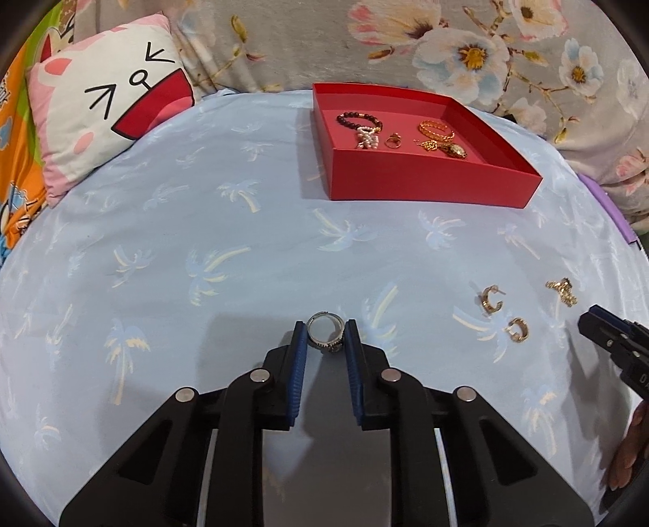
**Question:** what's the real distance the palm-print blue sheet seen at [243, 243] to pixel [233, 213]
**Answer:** About 3.7cm, straight-line.

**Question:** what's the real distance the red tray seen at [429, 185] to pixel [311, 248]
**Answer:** About 11.9cm, straight-line.

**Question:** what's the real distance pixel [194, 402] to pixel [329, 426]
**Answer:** About 6.6cm, straight-line.

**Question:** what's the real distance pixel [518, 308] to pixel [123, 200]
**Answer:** About 39.0cm, straight-line.

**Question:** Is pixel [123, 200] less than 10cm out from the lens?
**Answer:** No.

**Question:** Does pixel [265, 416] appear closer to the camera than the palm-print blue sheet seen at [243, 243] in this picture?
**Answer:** Yes.

